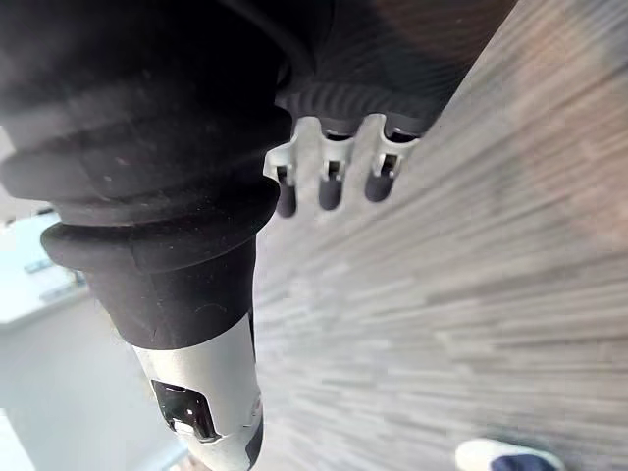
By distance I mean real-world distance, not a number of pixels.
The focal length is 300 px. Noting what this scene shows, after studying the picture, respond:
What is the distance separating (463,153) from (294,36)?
0.599 m

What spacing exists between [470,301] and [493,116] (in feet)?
1.276

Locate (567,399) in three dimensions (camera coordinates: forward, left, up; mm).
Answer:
(605, -527, -322)

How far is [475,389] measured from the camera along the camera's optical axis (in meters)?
0.763

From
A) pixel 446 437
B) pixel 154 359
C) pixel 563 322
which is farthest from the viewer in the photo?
pixel 446 437

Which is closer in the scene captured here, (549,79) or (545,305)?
(549,79)

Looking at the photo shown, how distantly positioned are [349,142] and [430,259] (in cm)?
62.6

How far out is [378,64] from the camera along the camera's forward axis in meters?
0.083

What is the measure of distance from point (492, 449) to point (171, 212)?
3.464 feet

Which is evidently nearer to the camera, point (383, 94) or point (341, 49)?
point (341, 49)

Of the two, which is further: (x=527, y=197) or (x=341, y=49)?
(x=527, y=197)

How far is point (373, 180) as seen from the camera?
0.175 m

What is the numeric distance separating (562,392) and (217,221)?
0.826 meters

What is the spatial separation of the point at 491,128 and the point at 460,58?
530 mm

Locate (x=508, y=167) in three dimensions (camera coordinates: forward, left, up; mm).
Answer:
(524, -346, 131)

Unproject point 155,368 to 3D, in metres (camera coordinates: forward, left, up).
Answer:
(0.074, 0.038, -0.031)

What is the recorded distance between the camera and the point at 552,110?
45.4 centimetres

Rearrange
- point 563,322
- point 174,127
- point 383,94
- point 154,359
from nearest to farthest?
1. point 174,127
2. point 154,359
3. point 383,94
4. point 563,322

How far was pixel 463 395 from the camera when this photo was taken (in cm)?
80.0

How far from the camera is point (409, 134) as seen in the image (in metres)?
0.132

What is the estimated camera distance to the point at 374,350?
1.004 m

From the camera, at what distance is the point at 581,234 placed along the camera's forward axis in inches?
19.17

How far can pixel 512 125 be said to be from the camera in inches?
19.55
